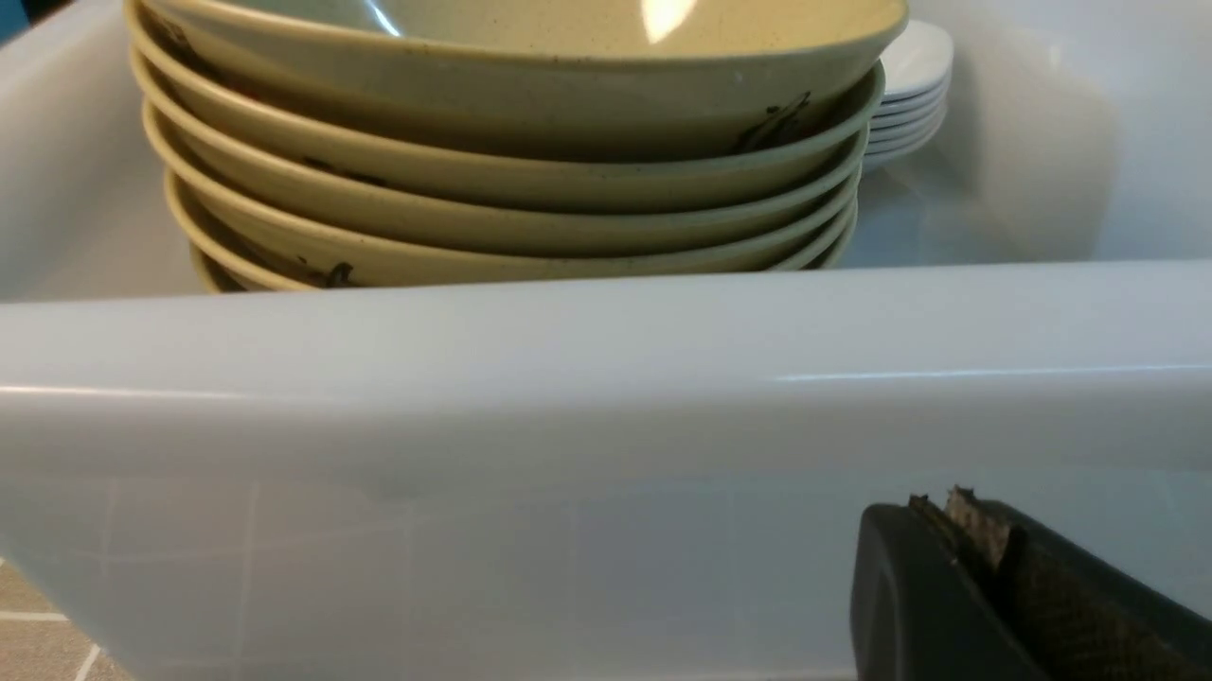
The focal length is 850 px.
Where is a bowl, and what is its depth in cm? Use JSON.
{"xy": [536, 78], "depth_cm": 16.4}
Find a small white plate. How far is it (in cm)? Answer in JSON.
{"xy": [919, 55], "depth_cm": 45.2}
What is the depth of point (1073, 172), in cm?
37.0
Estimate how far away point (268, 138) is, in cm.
18.2
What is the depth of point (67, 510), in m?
0.128
